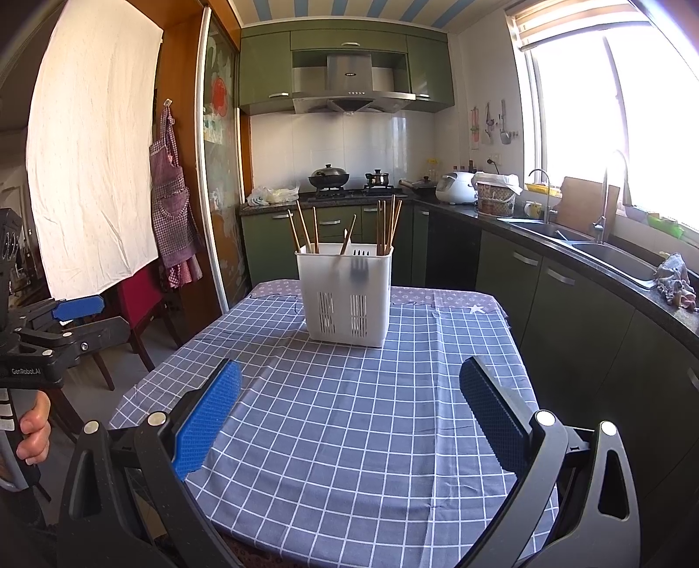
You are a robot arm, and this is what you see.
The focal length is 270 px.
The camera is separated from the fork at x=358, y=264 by 0.4m.
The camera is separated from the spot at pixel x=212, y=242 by 1.3m.
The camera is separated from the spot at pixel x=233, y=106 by 1.5m.
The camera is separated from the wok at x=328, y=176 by 1.9m.
